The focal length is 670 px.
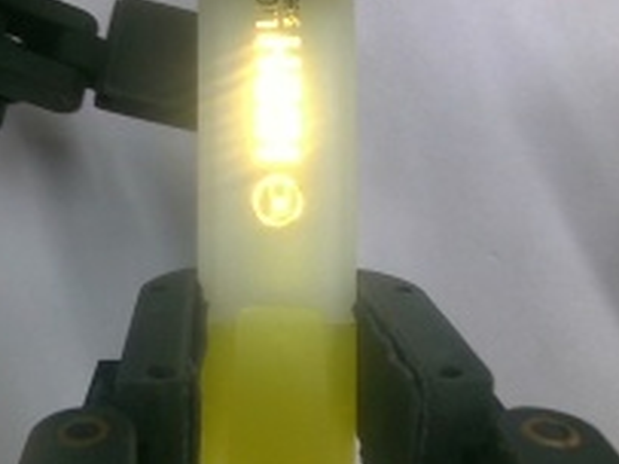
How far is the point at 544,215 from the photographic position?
171 mm

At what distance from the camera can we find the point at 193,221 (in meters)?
0.172

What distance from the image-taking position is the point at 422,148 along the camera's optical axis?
0.177 metres

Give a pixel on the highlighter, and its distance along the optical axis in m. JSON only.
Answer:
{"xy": [279, 209], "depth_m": 0.084}

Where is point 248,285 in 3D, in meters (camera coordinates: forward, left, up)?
(0.082, 0.008, -0.007)

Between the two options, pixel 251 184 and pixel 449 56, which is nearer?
pixel 251 184

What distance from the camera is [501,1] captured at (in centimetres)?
18.7

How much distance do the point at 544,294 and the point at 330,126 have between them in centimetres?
9.9

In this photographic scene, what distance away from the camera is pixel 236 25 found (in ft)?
0.288

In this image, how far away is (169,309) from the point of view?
0.262 feet

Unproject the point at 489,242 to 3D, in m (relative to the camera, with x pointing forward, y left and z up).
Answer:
(0.170, -0.043, -0.003)

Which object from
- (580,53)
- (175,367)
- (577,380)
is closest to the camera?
(175,367)

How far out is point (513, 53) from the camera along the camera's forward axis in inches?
7.21

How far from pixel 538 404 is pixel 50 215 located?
0.432 feet

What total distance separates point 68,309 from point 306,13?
0.111m

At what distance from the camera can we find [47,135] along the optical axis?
0.180 m

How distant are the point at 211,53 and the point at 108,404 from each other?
0.047 metres

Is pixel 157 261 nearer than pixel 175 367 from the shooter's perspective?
No
